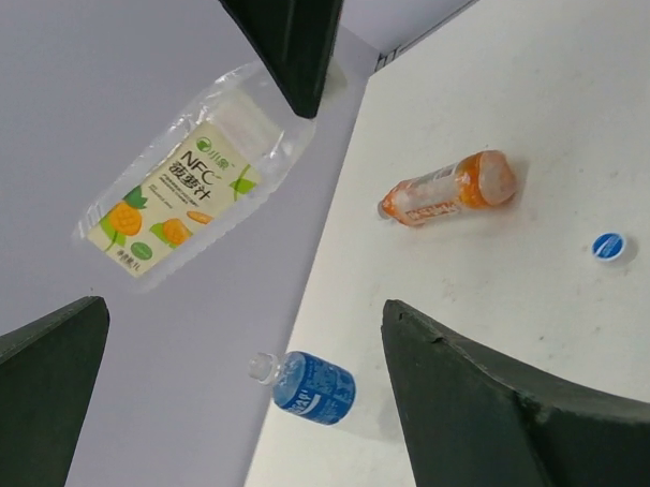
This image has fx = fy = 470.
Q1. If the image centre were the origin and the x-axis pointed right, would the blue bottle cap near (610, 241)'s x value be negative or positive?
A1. positive

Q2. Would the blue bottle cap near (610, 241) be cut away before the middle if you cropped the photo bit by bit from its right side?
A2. yes

